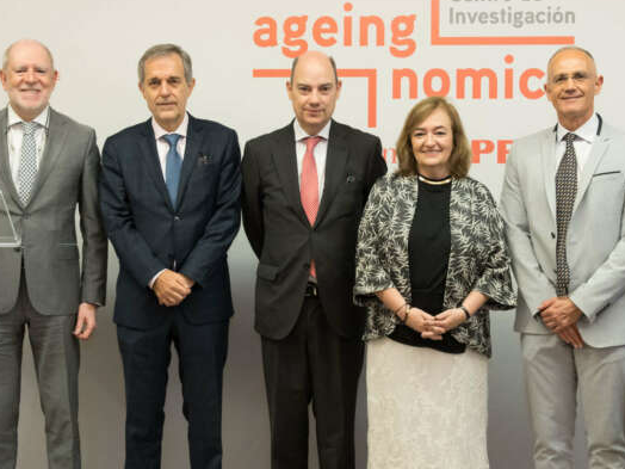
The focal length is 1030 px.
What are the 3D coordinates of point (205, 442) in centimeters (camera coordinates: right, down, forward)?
(-41, 79, 392)

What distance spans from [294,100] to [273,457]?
1.37m

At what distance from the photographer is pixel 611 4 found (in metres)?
4.46

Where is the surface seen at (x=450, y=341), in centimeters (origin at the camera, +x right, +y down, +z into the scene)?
(47, 37, 350)

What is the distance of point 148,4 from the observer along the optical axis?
185 inches

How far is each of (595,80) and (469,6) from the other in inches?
40.8

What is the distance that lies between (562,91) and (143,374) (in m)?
1.87

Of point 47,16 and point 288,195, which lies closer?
point 288,195

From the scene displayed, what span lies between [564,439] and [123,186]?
1.89 metres

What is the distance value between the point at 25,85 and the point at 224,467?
74.8 inches

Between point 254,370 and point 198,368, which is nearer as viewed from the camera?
point 198,368

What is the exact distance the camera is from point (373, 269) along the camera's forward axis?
11.6ft

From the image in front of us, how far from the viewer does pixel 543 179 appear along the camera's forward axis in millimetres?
3636

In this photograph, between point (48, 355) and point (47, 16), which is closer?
point (48, 355)

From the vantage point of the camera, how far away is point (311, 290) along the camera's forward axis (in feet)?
12.6

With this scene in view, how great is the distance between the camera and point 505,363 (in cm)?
452

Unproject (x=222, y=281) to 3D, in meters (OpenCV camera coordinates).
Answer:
(-0.35, 0.18, 3.95)

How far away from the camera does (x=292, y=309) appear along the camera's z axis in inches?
151

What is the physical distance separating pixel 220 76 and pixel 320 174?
0.98m

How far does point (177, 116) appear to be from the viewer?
13.0 ft

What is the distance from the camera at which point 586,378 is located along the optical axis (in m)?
3.58
